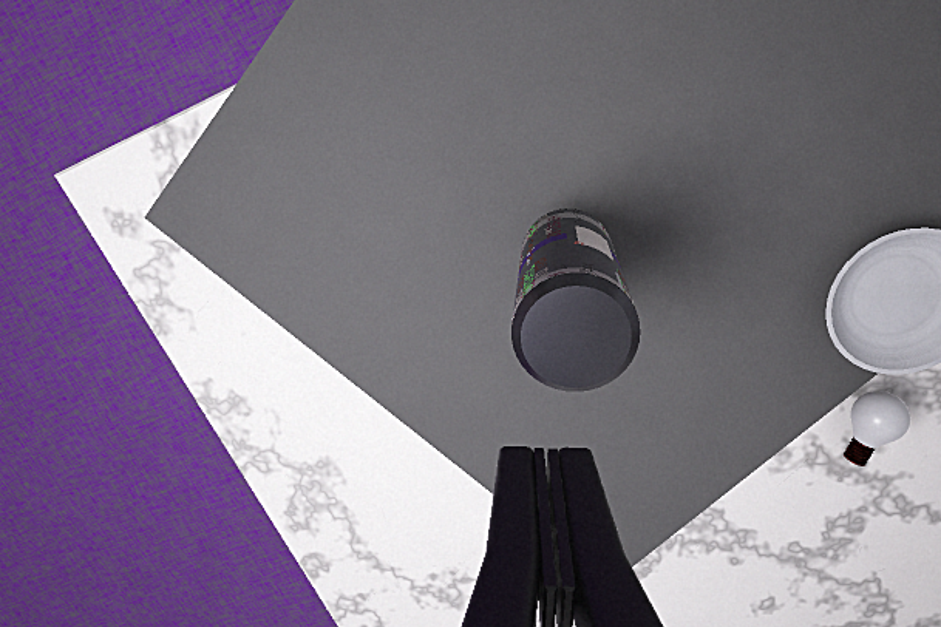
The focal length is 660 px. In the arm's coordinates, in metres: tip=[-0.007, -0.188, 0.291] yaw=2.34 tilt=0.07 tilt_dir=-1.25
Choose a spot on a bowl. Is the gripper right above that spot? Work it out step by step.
Bowl: pixel (907, 301)
Going straight down, the gripper lands at: (546, 207)
Offset right in the image ≈ 0.212 m
Offset up in the image ≈ -0.048 m
Image right, in the arm's axes = (cos(yaw), sin(yaw)) = (cos(2.34), sin(2.34)) = (-0.696, 0.718)
Image up, in the arm's axes = (-sin(yaw), cos(yaw)) = (-0.718, -0.696)
Move = offset right × image right + offset up × image up = 0.212 × (-0.696, 0.718) + (-0.048) × (-0.718, -0.696) = (-0.113, 0.186) m
New position = tip + move = (-0.007, -0.188) + (-0.113, 0.186) = (-0.120, -0.002) m
Length of the move = √((-0.113)² + 0.186²) = 0.218 m
Lined up (within 0.02 m)? 0.218 ≥ 0.02, so no
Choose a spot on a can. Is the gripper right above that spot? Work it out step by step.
Can: pixel (572, 305)
Going straight down, the gripper lands at: (546, 207)
Offset right in the image ≈ 0.011 m
Offset up in the image ≈ -0.012 m
Image right, in the arm's axes = (cos(yaw), sin(yaw)) = (cos(2.34), sin(2.34)) = (-0.696, 0.718)
Image up, in the arm's axes = (-sin(yaw), cos(yaw)) = (-0.718, -0.696)
Move = offset right × image right + offset up × image up = 0.011 × (-0.696, 0.718) + (-0.012) × (-0.718, -0.696) = (0.001, 0.016) m
New position = tip + move = (-0.007, -0.188) + (0.001, 0.016) = (-0.006, -0.172) m
Length of the move = √(0.001² + 0.016²) = 0.016 m
Lined up (within 0.02 m)? 0.016 < 0.02, so yes
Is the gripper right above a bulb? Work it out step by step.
Bulb: pixel (875, 423)
Going straight down, the gripper lands at: (546, 207)
Offset right in the image ≈ 0.196 m
Offset up in the image ≈ -0.116 m
Image right, in the arm's axes = (cos(yaw), sin(yaw)) = (cos(2.34), sin(2.34)) = (-0.696, 0.718)
Image up, in the arm's axes = (-sin(yaw), cos(yaw)) = (-0.718, -0.696)
Move = offset right × image right + offset up × image up = 0.196 × (-0.696, 0.718) + (-0.116) × (-0.718, -0.696) = (-0.053, 0.221) m
New position = tip + move = (-0.007, -0.188) + (-0.053, 0.221) = (-0.060, 0.033) m
Length of the move = √((-0.053)² + 0.221²) = 0.227 m
Lined up (within 0.02 m)? 0.227 ≥ 0.02, so no
